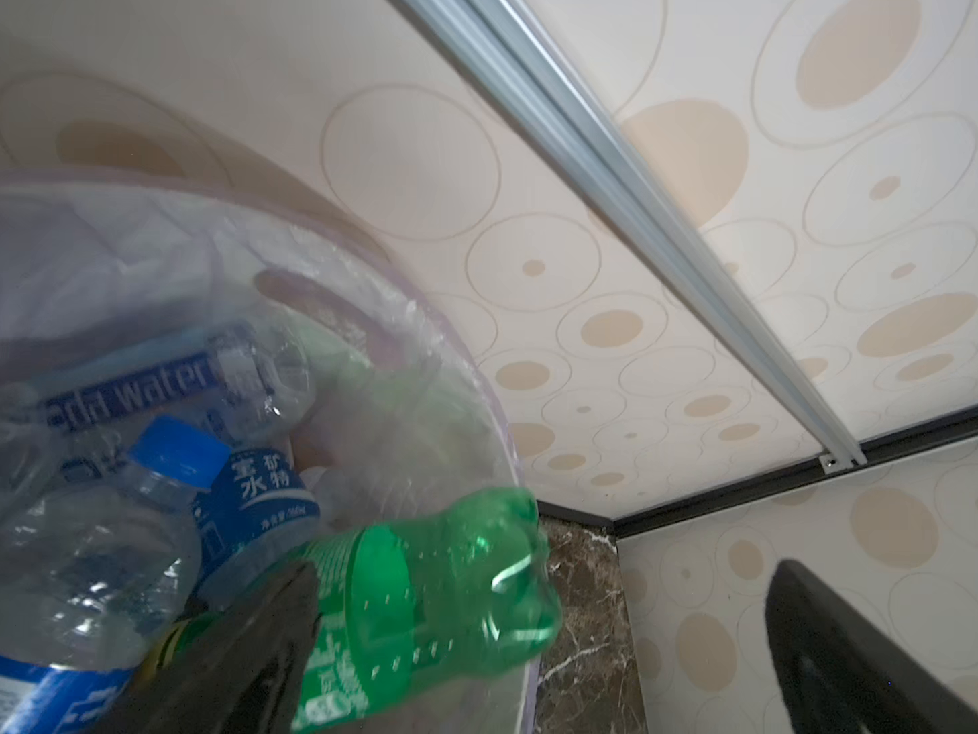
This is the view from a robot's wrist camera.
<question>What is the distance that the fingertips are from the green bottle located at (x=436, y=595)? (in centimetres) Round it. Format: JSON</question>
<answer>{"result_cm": 9}</answer>
